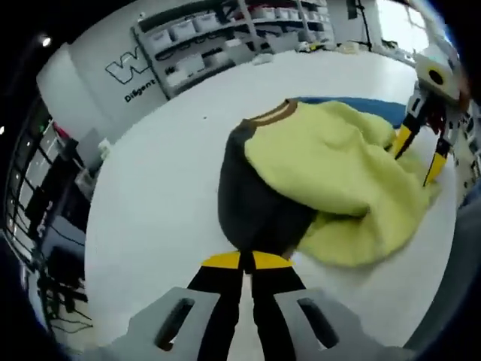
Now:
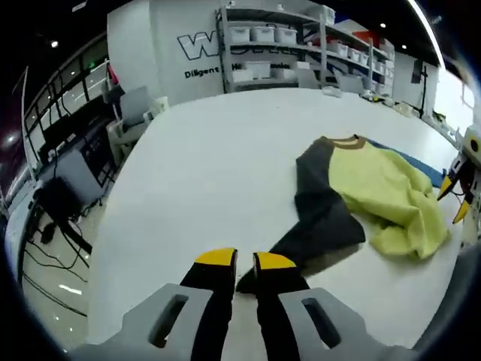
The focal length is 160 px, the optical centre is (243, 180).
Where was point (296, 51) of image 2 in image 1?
[221, 32]
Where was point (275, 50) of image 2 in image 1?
[201, 40]
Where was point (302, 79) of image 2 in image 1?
[237, 56]
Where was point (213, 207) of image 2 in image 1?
[146, 248]
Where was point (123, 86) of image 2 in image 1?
[74, 136]
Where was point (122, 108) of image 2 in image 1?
[82, 157]
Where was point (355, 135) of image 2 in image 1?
[286, 100]
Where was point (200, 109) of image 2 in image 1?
[136, 137]
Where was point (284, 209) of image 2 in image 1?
[198, 234]
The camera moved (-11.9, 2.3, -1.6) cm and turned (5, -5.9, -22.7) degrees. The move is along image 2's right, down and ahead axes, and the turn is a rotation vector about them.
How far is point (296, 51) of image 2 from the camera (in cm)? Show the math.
Match in image 1: (221, 32)
Lens distortion: too large to triangulate
Depth by eye ≈ 210.2 cm
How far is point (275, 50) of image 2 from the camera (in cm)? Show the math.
Match in image 1: (201, 40)
Lens distortion: too large to triangulate
Depth by eye ≈ 204.9 cm
